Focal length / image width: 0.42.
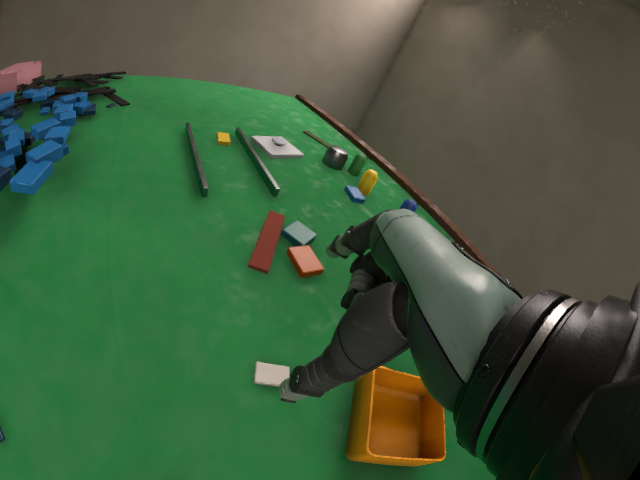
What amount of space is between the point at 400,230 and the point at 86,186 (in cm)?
51.6

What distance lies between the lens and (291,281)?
0.397m

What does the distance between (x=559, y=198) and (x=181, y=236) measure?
2.397 meters

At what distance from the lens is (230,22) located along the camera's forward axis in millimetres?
1606

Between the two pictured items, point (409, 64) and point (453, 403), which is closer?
point (453, 403)

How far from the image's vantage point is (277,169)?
64.4 cm

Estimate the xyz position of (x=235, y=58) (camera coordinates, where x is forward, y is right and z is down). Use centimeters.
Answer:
(188.1, -73.6, -158.0)

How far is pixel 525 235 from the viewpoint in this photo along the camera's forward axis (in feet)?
5.789

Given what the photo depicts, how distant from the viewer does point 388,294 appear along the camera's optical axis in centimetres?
9.7

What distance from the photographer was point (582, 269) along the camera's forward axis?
1.358 meters

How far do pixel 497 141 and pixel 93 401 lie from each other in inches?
104.67

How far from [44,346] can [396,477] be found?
1.404 feet

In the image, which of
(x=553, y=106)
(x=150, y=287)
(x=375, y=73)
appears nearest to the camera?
(x=150, y=287)

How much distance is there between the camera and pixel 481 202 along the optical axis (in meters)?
2.071

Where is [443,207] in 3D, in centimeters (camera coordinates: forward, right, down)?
(239.0, 119.4, -31.4)

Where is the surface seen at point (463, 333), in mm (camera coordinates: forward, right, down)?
(65, 41, 26)

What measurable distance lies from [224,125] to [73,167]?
0.474 metres

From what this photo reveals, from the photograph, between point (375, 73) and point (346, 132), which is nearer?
point (346, 132)

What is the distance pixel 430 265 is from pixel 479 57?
2850 mm

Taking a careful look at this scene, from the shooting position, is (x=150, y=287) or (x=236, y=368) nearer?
(x=236, y=368)

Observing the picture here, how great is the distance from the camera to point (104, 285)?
0.256 metres

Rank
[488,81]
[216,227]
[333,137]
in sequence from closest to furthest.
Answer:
[216,227], [333,137], [488,81]

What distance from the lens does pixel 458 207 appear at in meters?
2.262
